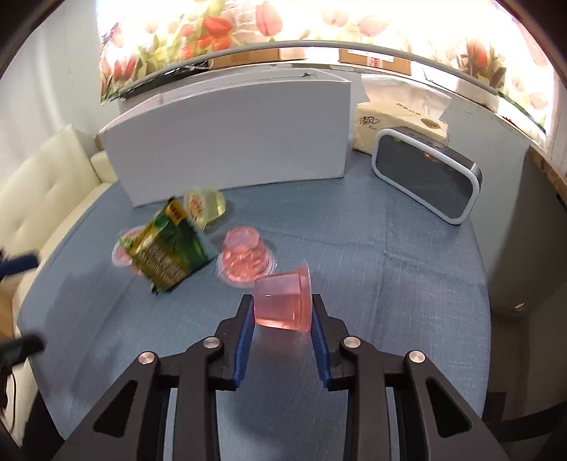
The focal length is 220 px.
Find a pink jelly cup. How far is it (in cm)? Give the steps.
Location: (282, 296)
Opposite edges: (282, 272), (282, 328)
Span in pixels = 328 - 272 = 56 px
True span: about 3.3 cm
Distance from the camera = focal length * true span / span in pixels = 220 * 3.3 / 56 = 13.0 cm
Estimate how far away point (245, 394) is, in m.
0.121
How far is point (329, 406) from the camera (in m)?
0.112
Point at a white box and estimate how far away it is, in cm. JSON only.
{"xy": [248, 128], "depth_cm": 20.0}
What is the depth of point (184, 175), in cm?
23.3
